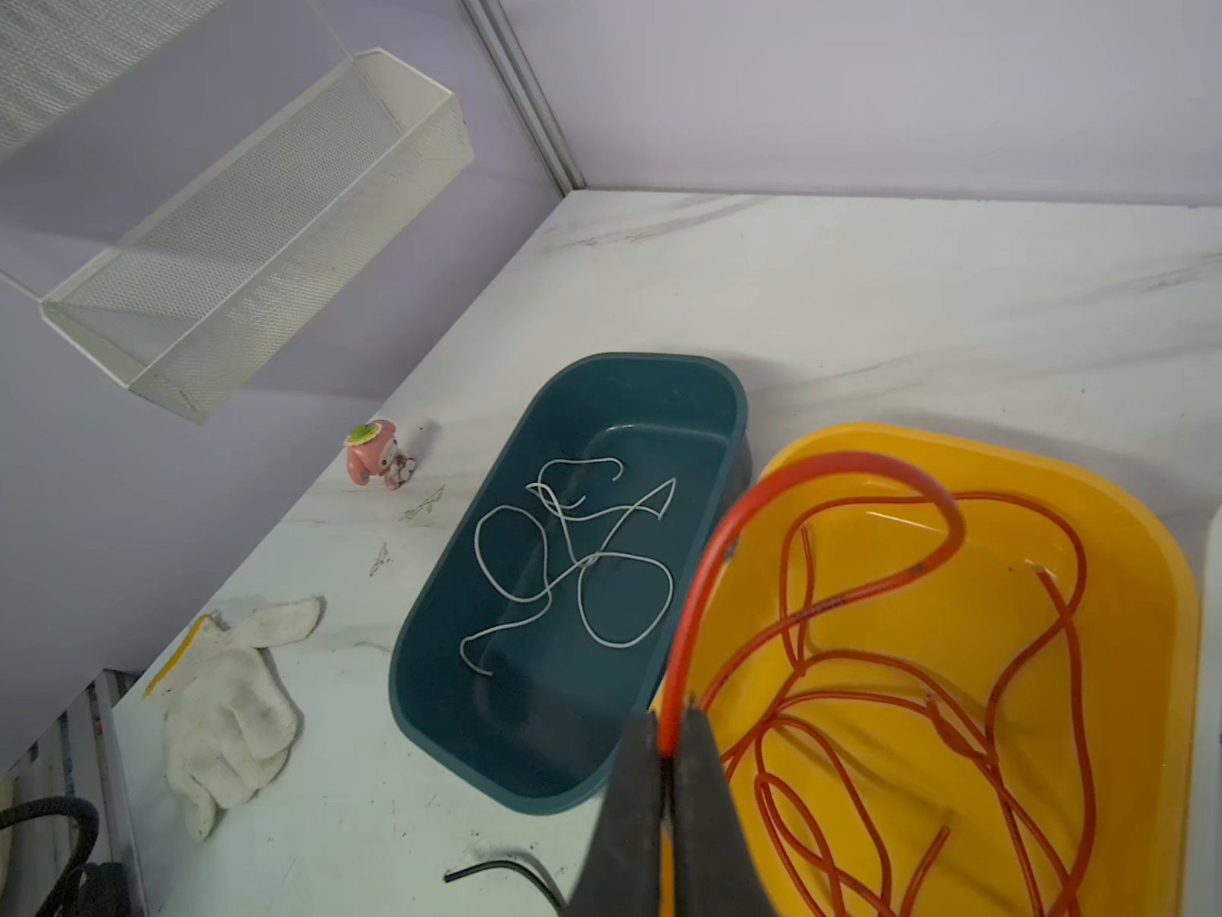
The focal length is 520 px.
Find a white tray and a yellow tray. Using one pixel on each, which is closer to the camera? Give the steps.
White tray: at (194, 297), depth ≈ 45.1 cm
Yellow tray: at (958, 622), depth ≈ 25.0 cm
Comparison: 25.0 < 45.1
Answer: yellow tray
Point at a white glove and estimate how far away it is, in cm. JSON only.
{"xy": [230, 727], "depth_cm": 37.7}
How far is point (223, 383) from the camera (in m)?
0.396
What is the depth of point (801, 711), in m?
0.256
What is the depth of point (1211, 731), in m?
0.154
